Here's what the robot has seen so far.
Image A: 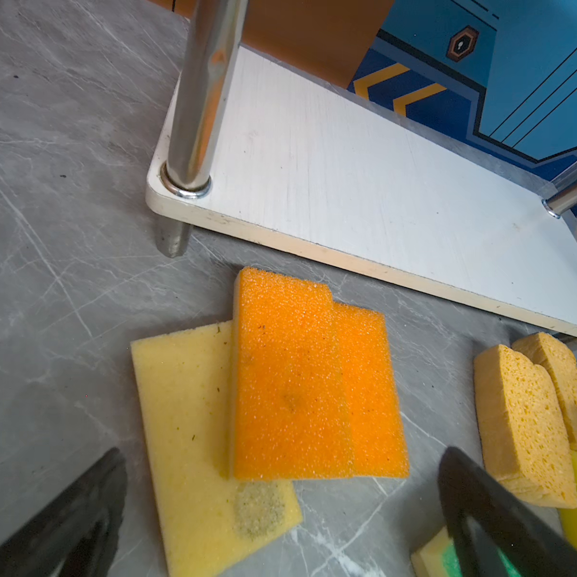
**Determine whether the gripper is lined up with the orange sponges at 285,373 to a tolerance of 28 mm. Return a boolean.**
false

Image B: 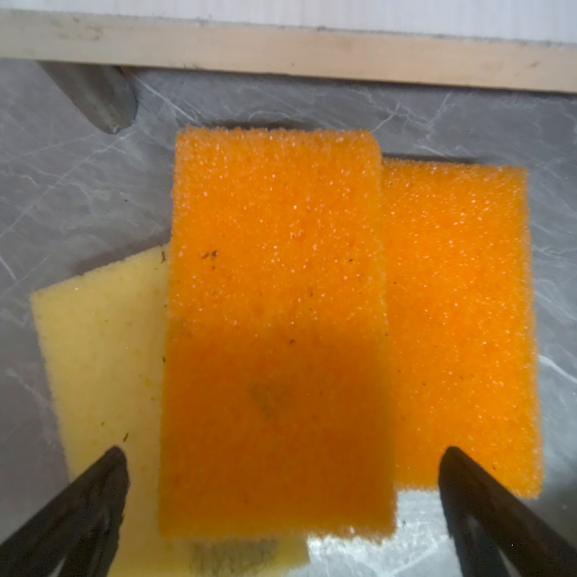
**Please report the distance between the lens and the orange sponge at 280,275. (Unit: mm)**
100 mm

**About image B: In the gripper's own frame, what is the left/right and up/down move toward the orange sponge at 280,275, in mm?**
0 mm to the left, then 45 mm up

